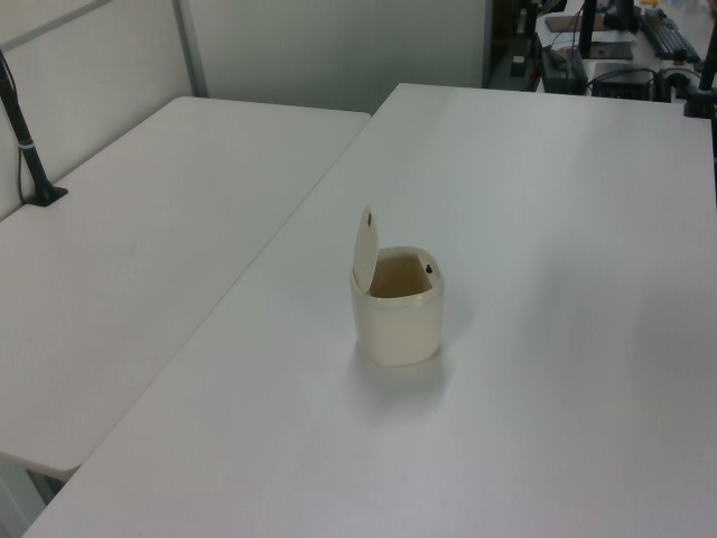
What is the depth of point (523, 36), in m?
0.980
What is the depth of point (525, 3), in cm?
97.4
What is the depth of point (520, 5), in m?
0.977
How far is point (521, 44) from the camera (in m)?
1.000
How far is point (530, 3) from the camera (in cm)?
97.5
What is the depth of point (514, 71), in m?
1.064
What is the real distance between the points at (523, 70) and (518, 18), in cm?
9.9
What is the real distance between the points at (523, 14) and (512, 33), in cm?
3.3
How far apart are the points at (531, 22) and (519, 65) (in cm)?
6.9
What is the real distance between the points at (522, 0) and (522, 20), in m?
0.027
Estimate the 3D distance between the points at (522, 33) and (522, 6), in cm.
3.8
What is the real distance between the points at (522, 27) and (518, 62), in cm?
7.9
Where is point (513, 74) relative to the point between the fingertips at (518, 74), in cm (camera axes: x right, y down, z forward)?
-0.8, 0.1, -0.5
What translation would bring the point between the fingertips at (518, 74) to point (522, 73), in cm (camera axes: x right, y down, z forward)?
0.5, 0.1, -1.0
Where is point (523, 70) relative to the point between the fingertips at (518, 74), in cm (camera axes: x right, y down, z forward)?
0.5, -0.3, -1.4
